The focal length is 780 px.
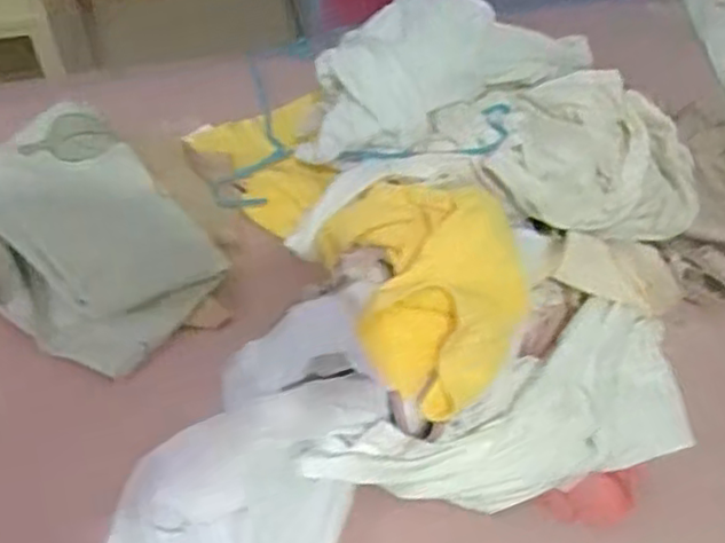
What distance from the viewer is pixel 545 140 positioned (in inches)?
29.05

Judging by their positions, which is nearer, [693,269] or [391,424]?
[391,424]

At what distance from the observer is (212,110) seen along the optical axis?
101.6 cm

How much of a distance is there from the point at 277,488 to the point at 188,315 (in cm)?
20.4

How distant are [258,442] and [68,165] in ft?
1.273

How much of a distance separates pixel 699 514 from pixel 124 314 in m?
0.543

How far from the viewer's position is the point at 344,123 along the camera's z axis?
2.446 feet

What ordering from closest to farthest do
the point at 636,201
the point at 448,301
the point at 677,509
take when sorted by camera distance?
the point at 448,301
the point at 677,509
the point at 636,201

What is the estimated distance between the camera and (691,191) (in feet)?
2.616

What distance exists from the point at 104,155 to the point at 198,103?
0.225 metres

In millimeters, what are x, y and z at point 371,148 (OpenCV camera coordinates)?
(9, -117, 741)

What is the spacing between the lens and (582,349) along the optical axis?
673mm

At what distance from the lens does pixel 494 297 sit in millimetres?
611

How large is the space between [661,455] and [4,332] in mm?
623

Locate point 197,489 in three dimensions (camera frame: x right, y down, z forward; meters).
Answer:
(-0.131, 0.173, 0.608)

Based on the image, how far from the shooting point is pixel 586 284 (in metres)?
0.728

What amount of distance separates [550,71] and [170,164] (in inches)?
16.59

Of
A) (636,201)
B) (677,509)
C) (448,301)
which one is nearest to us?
(448,301)

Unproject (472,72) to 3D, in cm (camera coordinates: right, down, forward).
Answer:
(10.2, -18.4, 72.8)

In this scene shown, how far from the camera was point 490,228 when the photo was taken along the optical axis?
605mm

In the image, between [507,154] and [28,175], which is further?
[28,175]

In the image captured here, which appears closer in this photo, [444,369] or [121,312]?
[444,369]

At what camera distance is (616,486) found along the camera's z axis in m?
0.670
